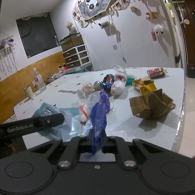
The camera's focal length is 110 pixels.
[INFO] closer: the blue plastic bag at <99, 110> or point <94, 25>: the blue plastic bag at <99, 110>
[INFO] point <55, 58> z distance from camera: 1.74 m
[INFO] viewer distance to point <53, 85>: 0.99 m
